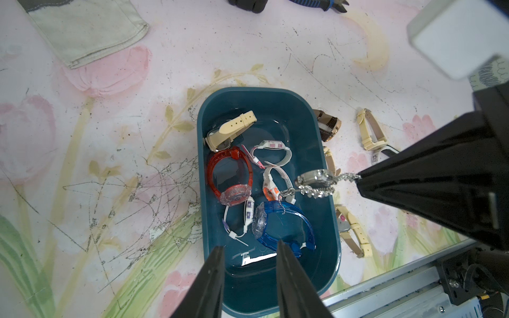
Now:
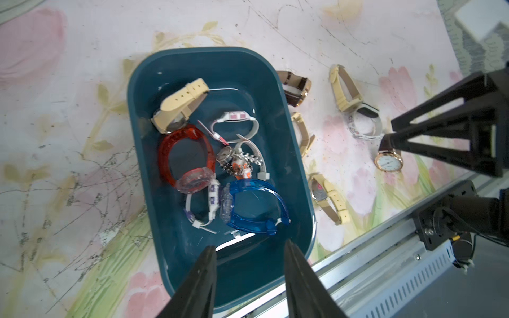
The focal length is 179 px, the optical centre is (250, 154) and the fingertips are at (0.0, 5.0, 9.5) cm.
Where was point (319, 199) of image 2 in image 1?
[342, 231]
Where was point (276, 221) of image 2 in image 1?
[301, 245]
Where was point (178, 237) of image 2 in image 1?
[213, 244]
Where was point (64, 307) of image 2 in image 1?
[112, 290]
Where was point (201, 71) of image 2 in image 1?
[250, 104]
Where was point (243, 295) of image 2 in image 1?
[269, 307]
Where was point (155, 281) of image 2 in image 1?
[187, 282]
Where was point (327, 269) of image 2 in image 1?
[345, 303]
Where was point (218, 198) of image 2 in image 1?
[253, 213]
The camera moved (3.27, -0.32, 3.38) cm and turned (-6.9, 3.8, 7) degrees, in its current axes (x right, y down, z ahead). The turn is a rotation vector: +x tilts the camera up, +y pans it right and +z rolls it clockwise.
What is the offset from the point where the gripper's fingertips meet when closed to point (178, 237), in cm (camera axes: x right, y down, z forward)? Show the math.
Match in image 1: (213, 244)
Lens distortion: small
With the camera's turn undone = (213, 244) rotated by (6.9, -3.8, -7) degrees = (212, 224)
Parallax in x = 212 − 178 = 34 px
Pixels from centre = 212 − 250 = -38 px
Depth = (focal length × move right − pixels from centre × move ahead) ÷ parallax = (179 × 3.27 − (-38) × 3.38) ÷ 34 = (585.33 − (-128.44)) ÷ 34 = 713.77 ÷ 34 = 21.0 cm
Right of the camera ≈ -8.6 cm
Down from the camera ≈ 9.1 cm
From the fingertips = (right, down, depth) − fingertips = (-8.6, 9.1, 21.0) − (0.0, 5.0, 9.5) = (-8.6, 4.1, 11.5) cm
Between the fingers? no
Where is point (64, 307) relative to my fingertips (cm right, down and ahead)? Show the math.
Match in image 1: (112, 290)
Lens distortion: small
With the camera's turn undone = (112, 290) rotated by (6.9, -3.8, -7) degrees = (121, 280)
Parallax in x = 121 − 64 = 57 px
Pixels from centre = 121 − 250 = -129 px
Depth = (focal length × move right − pixels from centre × move ahead) ÷ parallax = (179 × 3.27 − (-129) × 3.38) ÷ 57 = (585.33 − (-436.02)) ÷ 57 = 1021.35 ÷ 57 = 17.9 cm
Right of the camera ≈ -18.7 cm
Down from the camera ≈ 14.4 cm
From the fingertips = (right, down, depth) − fingertips = (-18.7, 14.4, 17.9) − (0.0, 5.0, 9.5) = (-18.7, 9.4, 8.4) cm
Between the fingers? no
